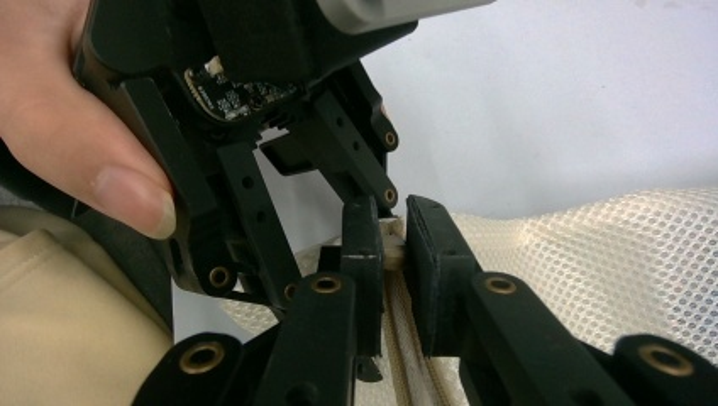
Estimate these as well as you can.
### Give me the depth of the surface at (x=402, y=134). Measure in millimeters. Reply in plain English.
Seen from the camera, the surface at (x=402, y=134) lies at a depth of 213 mm.

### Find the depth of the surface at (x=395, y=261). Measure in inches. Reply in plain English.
The range from the camera to the surface at (x=395, y=261) is 3.9 in.

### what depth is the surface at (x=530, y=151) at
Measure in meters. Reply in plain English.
The surface at (x=530, y=151) has a depth from the camera of 0.209 m.

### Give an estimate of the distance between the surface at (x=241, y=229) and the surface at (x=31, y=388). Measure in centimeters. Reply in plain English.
The distance of the surface at (x=241, y=229) from the surface at (x=31, y=388) is about 20.1 cm.

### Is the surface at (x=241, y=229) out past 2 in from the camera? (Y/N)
Y

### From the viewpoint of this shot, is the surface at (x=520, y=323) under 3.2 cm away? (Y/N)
N

